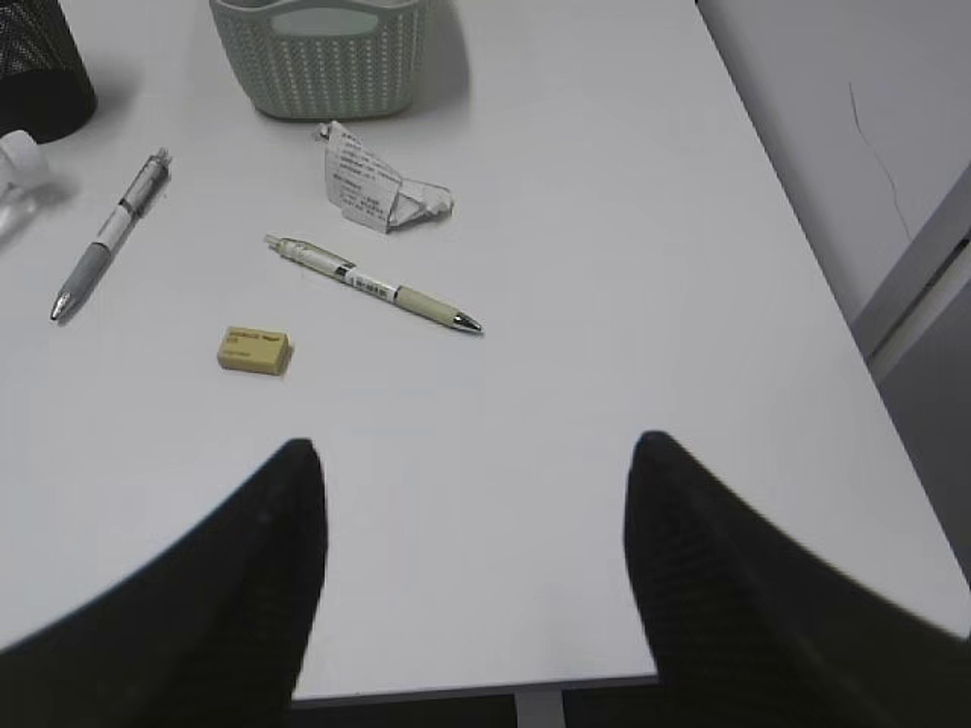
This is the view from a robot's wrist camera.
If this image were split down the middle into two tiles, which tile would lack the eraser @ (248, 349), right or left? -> Right
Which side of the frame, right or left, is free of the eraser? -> Right
